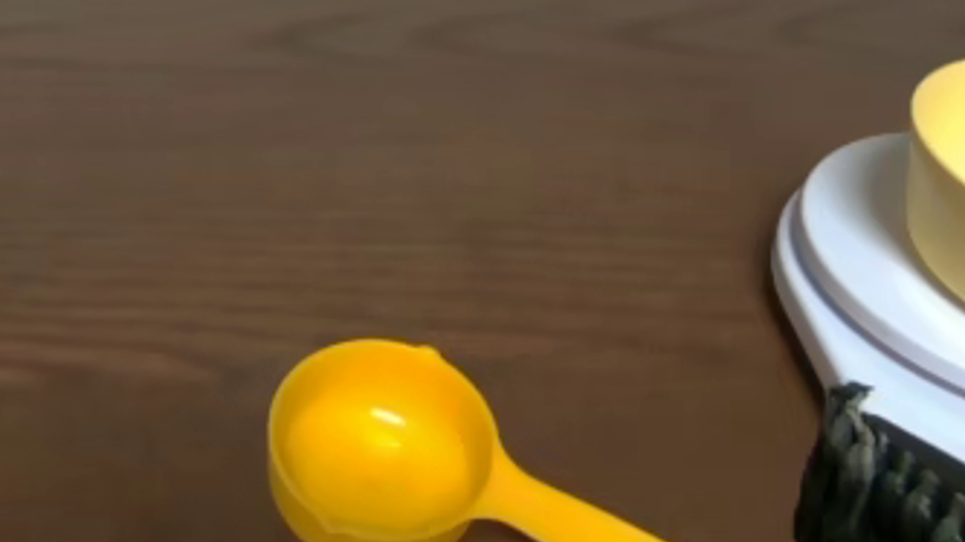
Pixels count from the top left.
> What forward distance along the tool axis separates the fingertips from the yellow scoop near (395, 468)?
about 13.7cm
